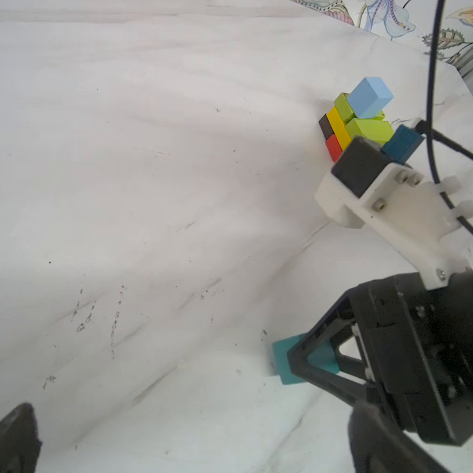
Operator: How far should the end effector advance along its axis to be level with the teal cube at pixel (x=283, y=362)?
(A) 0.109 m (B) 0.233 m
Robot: (A) 0.109 m
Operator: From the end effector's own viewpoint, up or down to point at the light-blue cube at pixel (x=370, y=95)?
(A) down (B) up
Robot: (B) up
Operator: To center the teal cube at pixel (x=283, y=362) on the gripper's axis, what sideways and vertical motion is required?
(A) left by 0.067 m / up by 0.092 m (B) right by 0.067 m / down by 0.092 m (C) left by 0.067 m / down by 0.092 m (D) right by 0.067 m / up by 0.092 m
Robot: (B) right by 0.067 m / down by 0.092 m
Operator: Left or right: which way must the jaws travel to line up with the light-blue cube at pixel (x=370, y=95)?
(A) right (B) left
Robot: (A) right
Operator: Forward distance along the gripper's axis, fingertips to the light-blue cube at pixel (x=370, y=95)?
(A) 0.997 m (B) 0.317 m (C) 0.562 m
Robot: (B) 0.317 m
